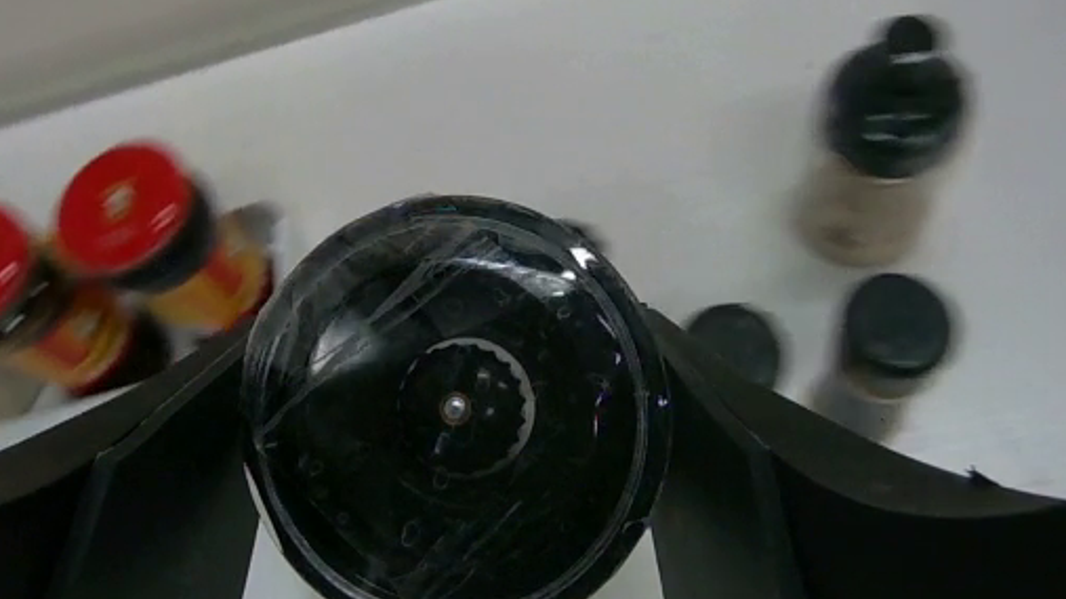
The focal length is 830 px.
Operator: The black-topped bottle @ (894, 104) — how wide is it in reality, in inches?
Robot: About 2.1 inches.
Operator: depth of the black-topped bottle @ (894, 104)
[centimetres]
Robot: About 33.0 centimetres.
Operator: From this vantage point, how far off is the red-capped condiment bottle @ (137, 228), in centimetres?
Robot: About 36.3 centimetres.
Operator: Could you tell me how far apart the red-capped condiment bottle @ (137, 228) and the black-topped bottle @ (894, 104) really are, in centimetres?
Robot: About 32.3 centimetres.
